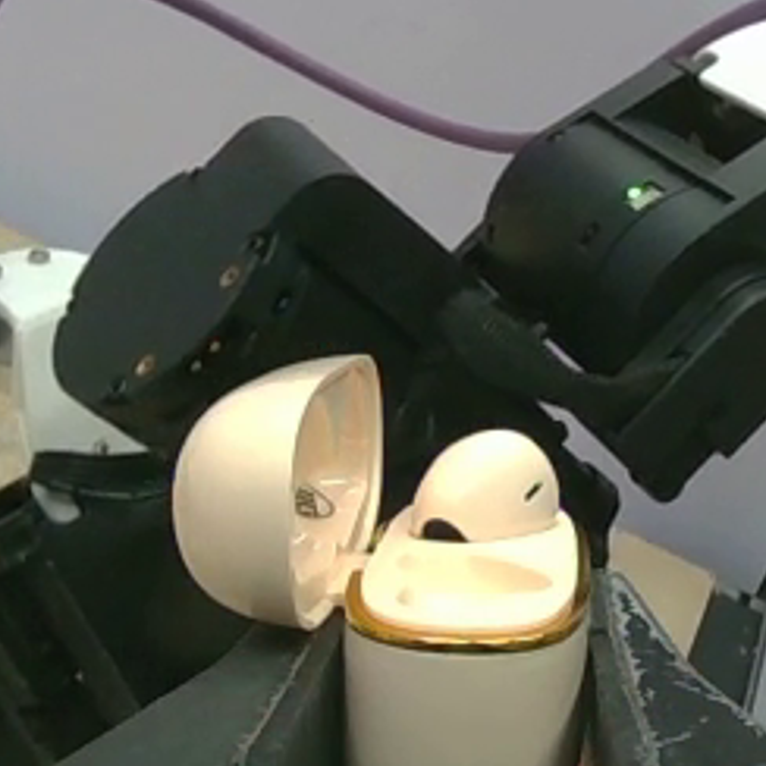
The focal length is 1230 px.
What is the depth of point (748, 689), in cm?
66.4
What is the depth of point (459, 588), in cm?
11.0
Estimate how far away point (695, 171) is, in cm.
26.9
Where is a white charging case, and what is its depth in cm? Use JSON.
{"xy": [463, 629], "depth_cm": 10.3}
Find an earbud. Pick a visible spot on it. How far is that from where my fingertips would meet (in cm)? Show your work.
Where the fingertips would meet: pixel (473, 605), depth ≈ 14.8 cm
Earbud: pixel (491, 488), depth ≈ 12.8 cm
Ahead = object depth - fingertip depth = 12.8 - 14.8 = -2.0 cm
Right of the fingertips ≈ 0.3 cm
Down from the fingertips ≈ -1.5 cm
Distance = √(ahead² + right² + down²) = √((-2.0)² + 0.3² + (-1.5)²) = 2.5 cm
